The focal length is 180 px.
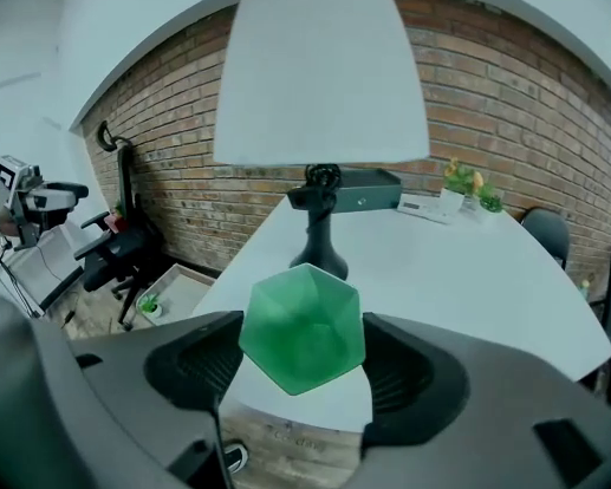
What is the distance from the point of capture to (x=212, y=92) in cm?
51.2

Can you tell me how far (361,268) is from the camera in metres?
0.309

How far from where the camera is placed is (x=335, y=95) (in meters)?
0.078

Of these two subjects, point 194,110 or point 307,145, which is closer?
point 307,145

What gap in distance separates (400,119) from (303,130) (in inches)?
2.39

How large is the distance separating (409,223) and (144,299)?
1.020 metres

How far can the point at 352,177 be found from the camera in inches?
18.53

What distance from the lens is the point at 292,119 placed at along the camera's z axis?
86mm

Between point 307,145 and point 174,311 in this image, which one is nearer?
point 307,145

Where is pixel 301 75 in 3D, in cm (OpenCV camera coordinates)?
(-0.1, -9.3, 7.5)

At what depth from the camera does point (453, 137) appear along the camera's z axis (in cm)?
42.6

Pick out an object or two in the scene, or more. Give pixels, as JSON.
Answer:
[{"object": "green cup", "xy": [301, 326]}]

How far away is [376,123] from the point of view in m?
0.085

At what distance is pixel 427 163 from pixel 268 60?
626mm

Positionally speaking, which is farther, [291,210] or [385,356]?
[291,210]

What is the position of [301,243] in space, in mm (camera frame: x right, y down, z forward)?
(-7, -1, 372)

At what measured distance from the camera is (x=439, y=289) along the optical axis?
10.19 inches

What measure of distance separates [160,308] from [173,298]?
8.6cm
